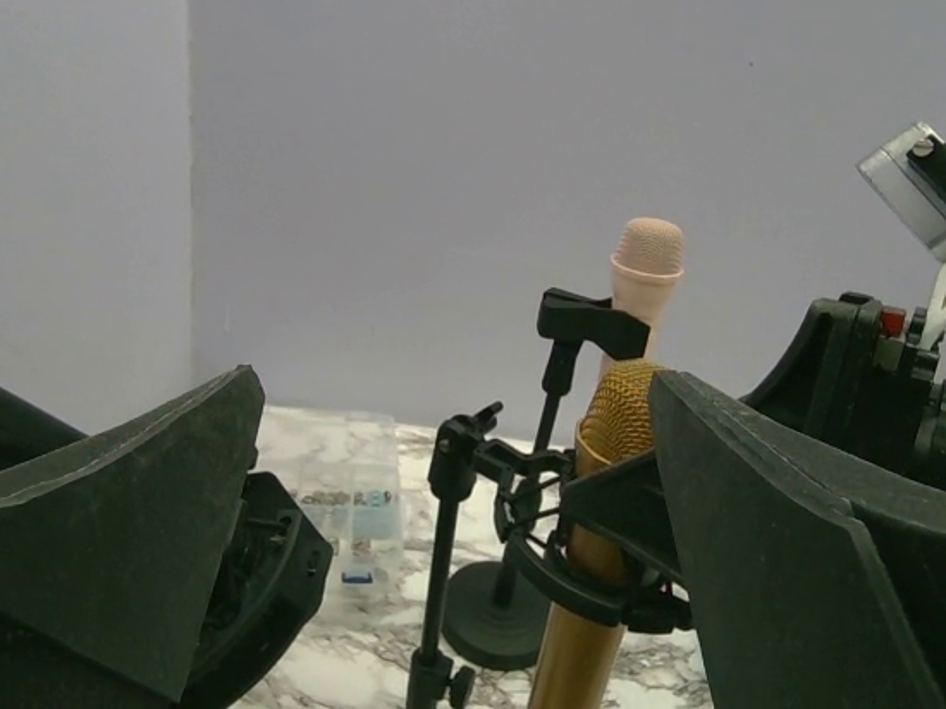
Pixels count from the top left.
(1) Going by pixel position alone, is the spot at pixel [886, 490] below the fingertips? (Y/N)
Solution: Y.
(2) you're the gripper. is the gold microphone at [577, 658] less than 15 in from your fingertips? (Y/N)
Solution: Y.
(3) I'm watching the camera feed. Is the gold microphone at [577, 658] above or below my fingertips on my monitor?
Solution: Below.
